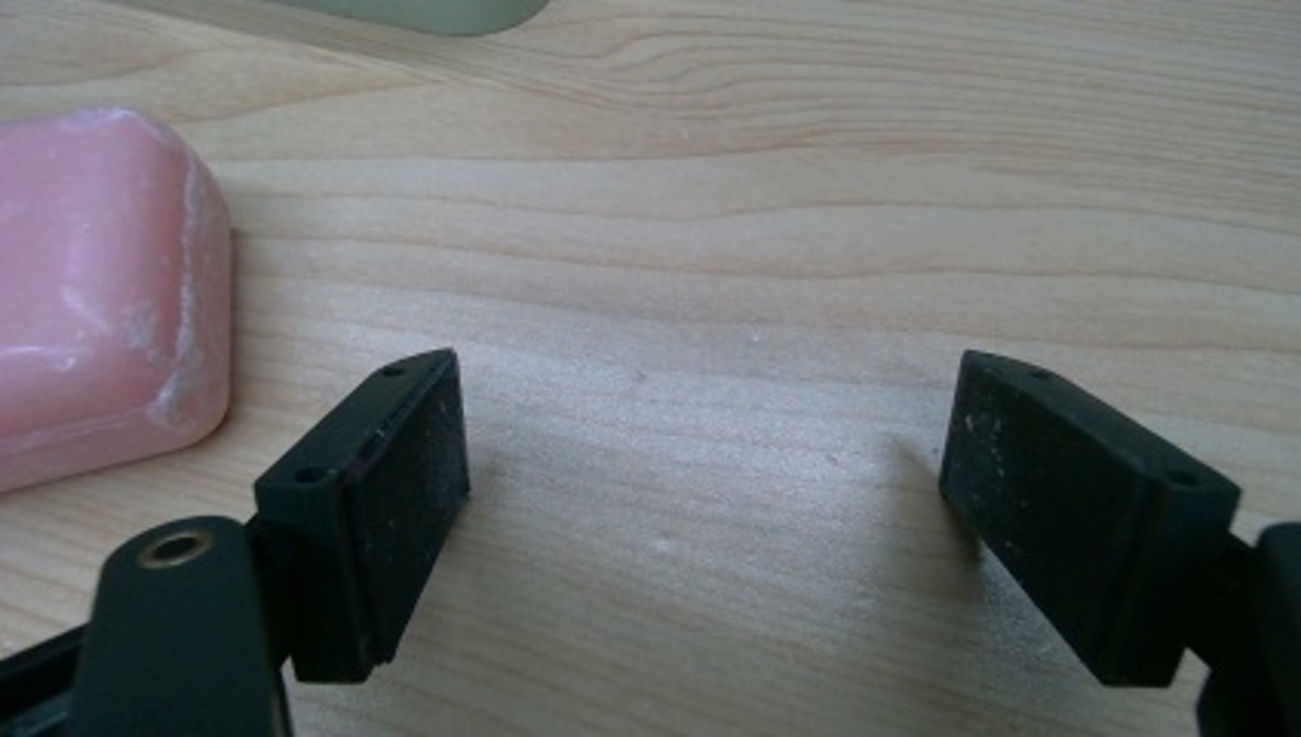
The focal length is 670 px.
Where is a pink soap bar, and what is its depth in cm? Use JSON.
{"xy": [115, 228], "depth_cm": 9.4}
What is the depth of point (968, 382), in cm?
8.6
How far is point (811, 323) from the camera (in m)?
0.118
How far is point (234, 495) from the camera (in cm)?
10.2
